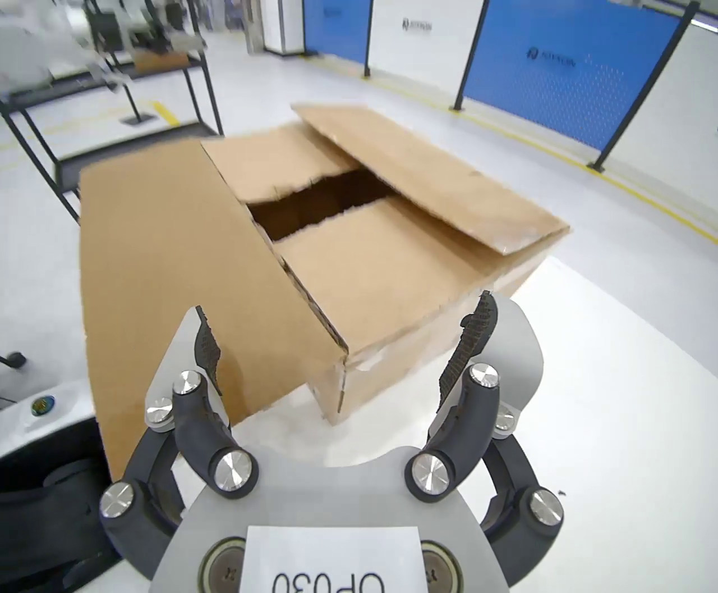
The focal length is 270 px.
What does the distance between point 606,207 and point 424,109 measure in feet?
5.980

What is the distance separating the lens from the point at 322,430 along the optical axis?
272mm

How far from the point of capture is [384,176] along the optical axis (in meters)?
0.236

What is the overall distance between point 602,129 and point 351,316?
2923 millimetres

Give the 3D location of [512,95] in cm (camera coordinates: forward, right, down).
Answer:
(225.6, 153.4, -173.3)

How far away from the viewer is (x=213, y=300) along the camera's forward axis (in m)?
0.179

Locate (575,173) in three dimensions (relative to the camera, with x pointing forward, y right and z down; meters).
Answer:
(1.946, 1.821, -0.896)

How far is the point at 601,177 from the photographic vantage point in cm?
193.2

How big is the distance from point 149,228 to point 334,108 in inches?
11.15

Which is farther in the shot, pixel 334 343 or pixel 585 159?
pixel 585 159

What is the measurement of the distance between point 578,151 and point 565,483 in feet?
9.454

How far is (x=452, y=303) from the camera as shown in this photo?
0.185 m

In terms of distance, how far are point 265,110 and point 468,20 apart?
6.589 feet

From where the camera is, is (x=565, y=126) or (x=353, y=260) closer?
(x=353, y=260)

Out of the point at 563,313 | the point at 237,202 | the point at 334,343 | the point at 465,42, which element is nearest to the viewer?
the point at 334,343

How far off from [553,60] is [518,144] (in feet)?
2.144

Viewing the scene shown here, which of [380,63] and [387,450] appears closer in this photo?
[387,450]

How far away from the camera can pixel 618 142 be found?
1.827 metres

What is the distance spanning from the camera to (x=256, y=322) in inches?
6.70

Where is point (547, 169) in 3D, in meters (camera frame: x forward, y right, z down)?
(1.948, 1.577, -0.909)

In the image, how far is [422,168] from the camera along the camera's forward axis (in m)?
0.260

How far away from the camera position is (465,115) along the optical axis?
2568 millimetres

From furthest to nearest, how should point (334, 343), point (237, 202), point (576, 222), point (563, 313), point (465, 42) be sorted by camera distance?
point (465, 42) → point (576, 222) → point (563, 313) → point (237, 202) → point (334, 343)
